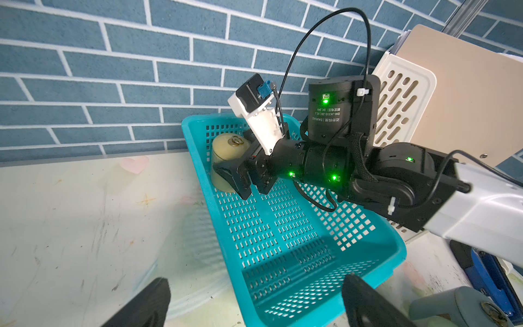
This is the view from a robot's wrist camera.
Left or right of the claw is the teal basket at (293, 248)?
right

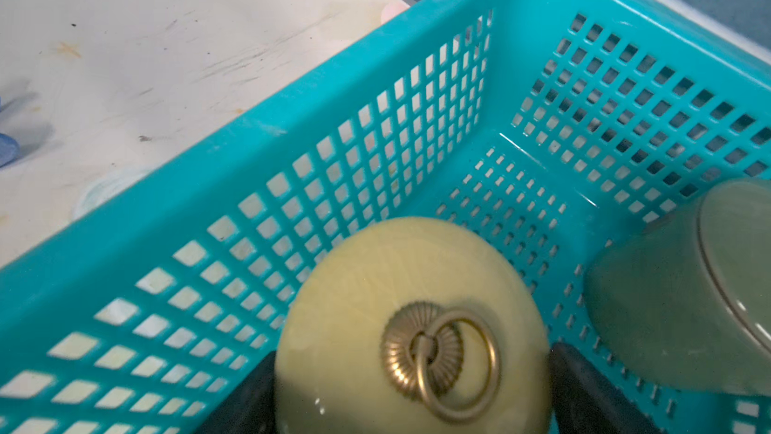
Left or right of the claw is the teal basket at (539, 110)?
right

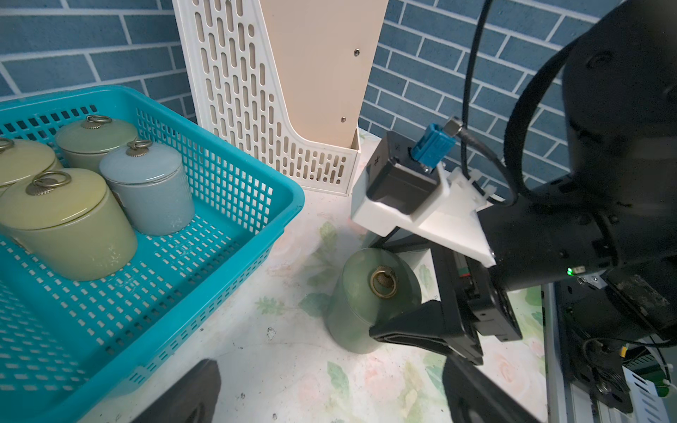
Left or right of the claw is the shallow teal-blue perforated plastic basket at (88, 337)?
left

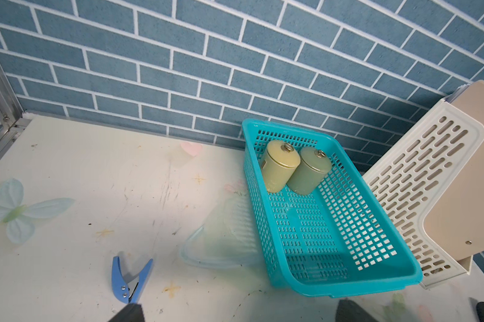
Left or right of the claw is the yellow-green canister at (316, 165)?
right

